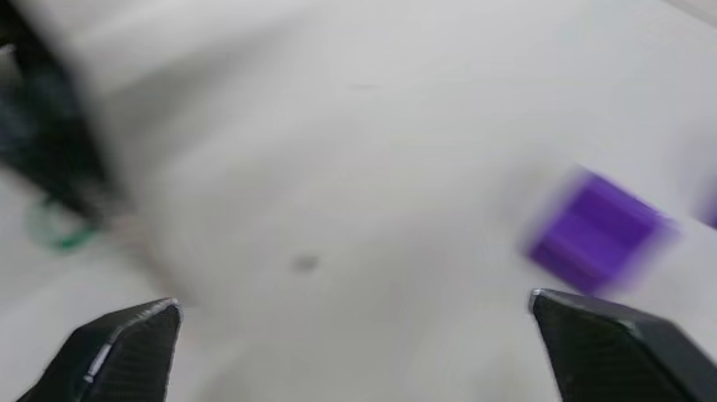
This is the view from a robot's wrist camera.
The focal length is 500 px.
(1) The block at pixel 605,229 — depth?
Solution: 0.158 metres
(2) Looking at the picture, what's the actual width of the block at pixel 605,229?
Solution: 0.027 metres
